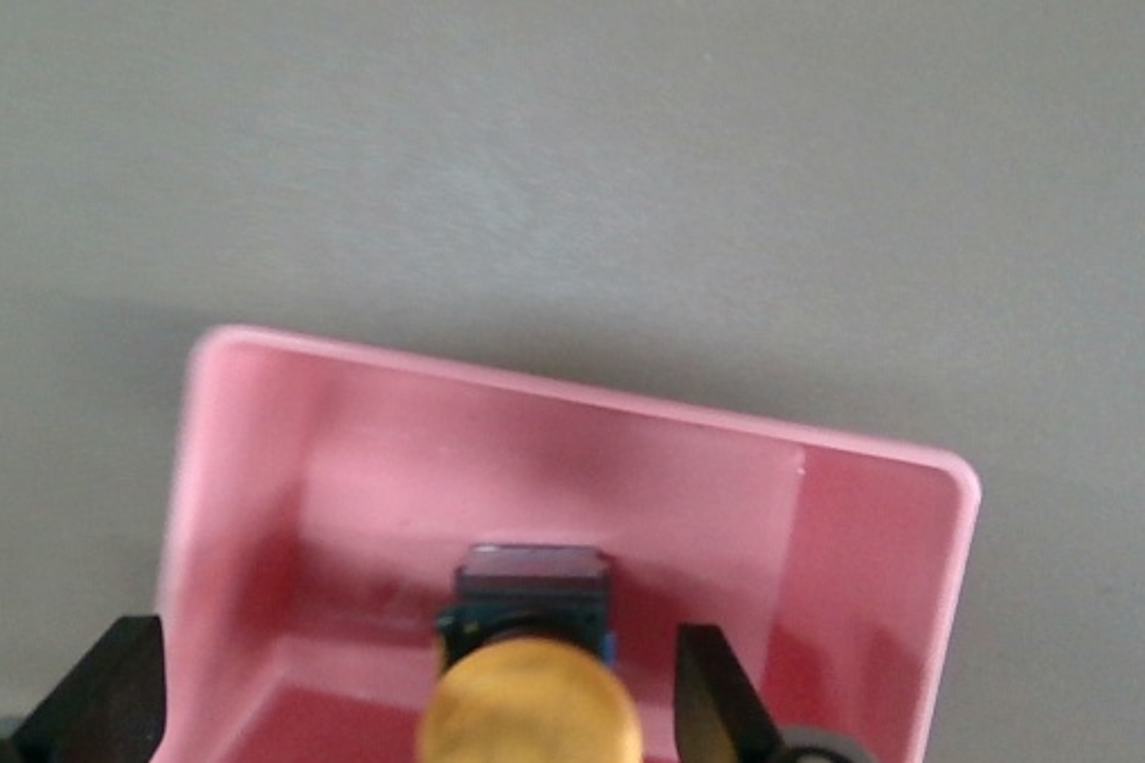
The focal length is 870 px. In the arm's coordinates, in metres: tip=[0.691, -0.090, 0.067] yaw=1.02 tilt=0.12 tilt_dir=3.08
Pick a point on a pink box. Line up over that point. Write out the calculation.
Pink box: at (860, 525)
Spot straight below the gripper: (449, 573)
Offset right in the picture ≈ 0.093 m
Offset up in the picture ≈ 0.014 m
Picture right, in the arm's axes = (cos(yaw), sin(yaw)) = (cos(1.02), sin(1.02)) = (0.523, 0.852)
Picture up, in the arm's axes = (-sin(yaw), cos(yaw)) = (-0.852, 0.523)
Move = offset right × picture right + offset up × picture up = 0.093 × (0.523, 0.852) + 0.014 × (-0.852, 0.523) = (0.037, 0.087) m
New position = tip + move = (0.691, -0.090) + (0.037, 0.087) = (0.728, -0.003) m
Length of the move = √(0.037² + 0.087²) = 0.095 m
Already lined up (within 0.02 m)? 0.095 ≥ 0.02, so no
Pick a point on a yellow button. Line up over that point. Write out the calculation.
Yellow button: at (529, 748)
Spot straight below the gripper: (449, 573)
Offset right in the picture ≈ 0.019 m
Offset up in the picture ≈ -0.013 m
Picture right, in the arm's axes = (cos(yaw), sin(yaw)) = (cos(1.02), sin(1.02)) = (0.523, 0.852)
Picture up, in the arm's axes = (-sin(yaw), cos(yaw)) = (-0.852, 0.523)
Move = offset right × picture right + offset up × picture up = 0.019 × (0.523, 0.852) + (-0.013) × (-0.852, 0.523) = (0.021, 0.009) m
New position = tip + move = (0.691, -0.090) + (0.021, 0.009) = (0.712, -0.081) m
Length of the move = √(0.021² + 0.009²) = 0.023 m
Already lined up (within 0.02 m)? 0.023 ≥ 0.02, so no
